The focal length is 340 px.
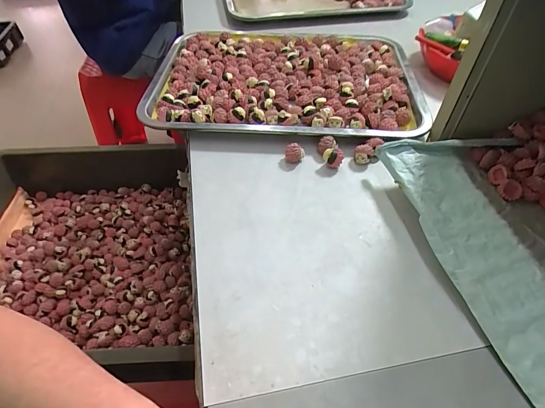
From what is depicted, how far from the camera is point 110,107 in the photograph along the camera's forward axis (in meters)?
1.183

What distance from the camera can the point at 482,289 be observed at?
261 millimetres

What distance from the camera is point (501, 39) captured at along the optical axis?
0.300 m

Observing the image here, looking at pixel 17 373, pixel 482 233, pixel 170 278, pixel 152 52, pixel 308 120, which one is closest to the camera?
pixel 17 373

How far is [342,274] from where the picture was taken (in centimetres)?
29.0

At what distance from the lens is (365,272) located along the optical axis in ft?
0.952

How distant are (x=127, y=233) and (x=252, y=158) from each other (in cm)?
37.6

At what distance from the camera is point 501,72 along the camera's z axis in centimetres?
33.1

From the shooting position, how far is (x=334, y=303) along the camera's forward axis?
0.272 m

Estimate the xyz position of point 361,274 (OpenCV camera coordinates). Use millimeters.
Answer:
(75, 60, 289)

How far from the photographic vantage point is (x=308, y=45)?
523mm

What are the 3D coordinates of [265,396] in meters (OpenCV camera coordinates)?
(-0.005, 0.129, 0.229)

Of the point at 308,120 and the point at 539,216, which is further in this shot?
the point at 308,120

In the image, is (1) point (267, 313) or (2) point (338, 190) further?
(2) point (338, 190)

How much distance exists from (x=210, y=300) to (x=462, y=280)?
0.652 ft

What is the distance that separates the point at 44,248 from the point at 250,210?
1.605 feet

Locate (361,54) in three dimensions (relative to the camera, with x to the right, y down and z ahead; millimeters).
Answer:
(132, -223, 508)

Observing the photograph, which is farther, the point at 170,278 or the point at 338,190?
the point at 170,278

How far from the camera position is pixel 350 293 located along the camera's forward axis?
27.7 centimetres

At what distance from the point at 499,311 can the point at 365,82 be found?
1.059 feet

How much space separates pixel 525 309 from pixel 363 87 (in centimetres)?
30.9

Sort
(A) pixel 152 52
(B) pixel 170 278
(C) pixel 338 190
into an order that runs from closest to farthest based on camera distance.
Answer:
1. (C) pixel 338 190
2. (B) pixel 170 278
3. (A) pixel 152 52

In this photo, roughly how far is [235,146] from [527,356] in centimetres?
32.4
